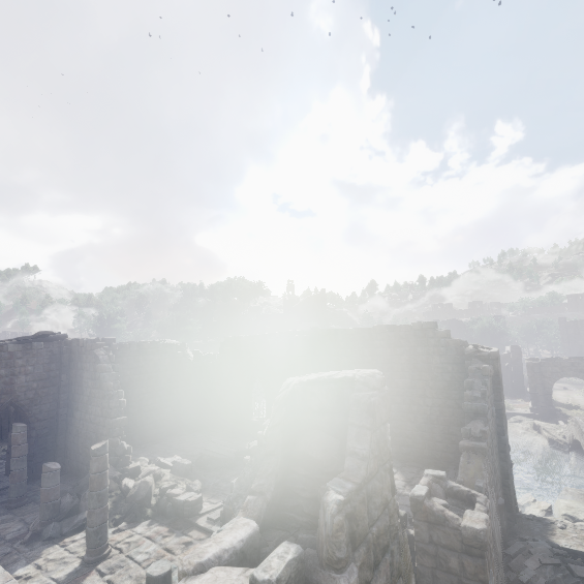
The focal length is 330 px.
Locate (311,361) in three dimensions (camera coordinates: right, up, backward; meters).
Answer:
(1.19, -4.34, -19.97)

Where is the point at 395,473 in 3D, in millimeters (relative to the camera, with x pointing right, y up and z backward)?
(4779, -8515, -15043)

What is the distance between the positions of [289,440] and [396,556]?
1457 millimetres

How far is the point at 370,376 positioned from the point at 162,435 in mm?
23366

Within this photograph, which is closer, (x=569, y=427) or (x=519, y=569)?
(x=519, y=569)

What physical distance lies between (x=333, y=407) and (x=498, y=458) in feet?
47.6

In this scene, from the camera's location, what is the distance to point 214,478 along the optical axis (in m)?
15.5

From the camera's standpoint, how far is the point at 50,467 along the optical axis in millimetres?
11886

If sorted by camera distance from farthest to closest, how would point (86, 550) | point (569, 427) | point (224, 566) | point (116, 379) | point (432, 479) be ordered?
1. point (569, 427)
2. point (116, 379)
3. point (86, 550)
4. point (432, 479)
5. point (224, 566)

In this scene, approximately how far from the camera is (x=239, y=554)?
248 cm

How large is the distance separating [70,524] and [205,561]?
13322 millimetres

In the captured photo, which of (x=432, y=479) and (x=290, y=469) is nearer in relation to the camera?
(x=290, y=469)

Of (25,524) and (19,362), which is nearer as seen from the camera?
(25,524)

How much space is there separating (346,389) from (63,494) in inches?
678

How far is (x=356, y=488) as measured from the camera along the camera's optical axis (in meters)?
2.59

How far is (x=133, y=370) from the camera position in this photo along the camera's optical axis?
70.4 feet

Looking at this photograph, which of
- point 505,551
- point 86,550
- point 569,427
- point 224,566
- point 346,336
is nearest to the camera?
point 224,566

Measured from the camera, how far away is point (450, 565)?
21.5 ft

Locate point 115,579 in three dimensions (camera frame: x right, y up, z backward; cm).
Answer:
(-488, -800, -885)

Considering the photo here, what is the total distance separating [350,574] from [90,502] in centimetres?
1106

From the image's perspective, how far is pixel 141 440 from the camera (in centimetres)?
2127

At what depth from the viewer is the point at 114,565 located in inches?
370

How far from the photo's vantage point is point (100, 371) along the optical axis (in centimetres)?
1581
